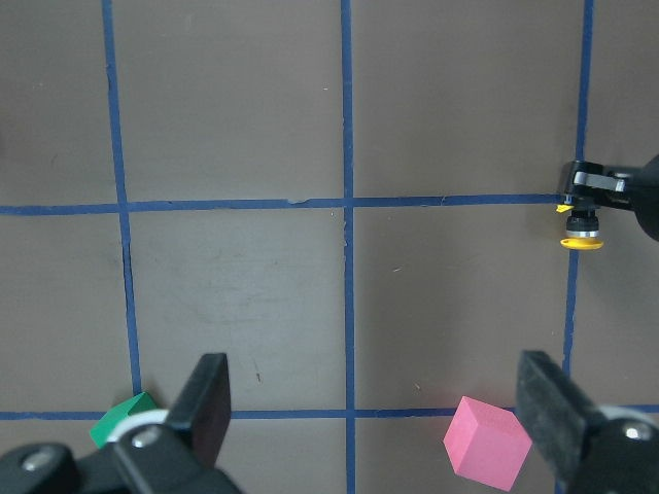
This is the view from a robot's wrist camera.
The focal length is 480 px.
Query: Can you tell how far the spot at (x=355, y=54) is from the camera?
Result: 48.0 cm.
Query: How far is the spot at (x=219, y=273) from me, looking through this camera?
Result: The depth is 51.6 cm.
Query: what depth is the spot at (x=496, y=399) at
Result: Depth: 53.5 cm.
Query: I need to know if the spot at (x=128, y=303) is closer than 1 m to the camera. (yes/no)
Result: Yes.
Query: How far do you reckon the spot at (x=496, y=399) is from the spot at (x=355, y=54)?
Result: Roughly 40.0 cm.
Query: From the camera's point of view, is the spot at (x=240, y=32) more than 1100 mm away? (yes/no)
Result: No.
